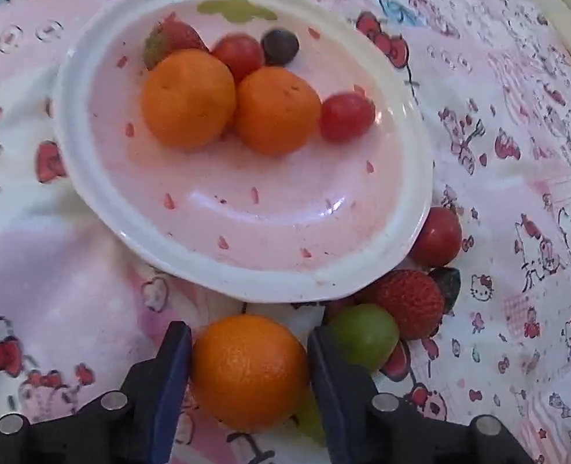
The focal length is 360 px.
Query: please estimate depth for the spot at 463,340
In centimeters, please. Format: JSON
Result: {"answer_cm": 18.1}
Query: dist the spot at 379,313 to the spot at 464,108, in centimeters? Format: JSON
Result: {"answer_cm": 19.7}
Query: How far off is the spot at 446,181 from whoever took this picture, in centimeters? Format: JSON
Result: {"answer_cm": 21.0}
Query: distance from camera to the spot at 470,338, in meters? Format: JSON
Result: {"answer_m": 0.184}
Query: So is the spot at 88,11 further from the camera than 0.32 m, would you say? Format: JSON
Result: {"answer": false}
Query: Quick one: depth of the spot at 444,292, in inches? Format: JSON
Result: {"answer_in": 6.7}
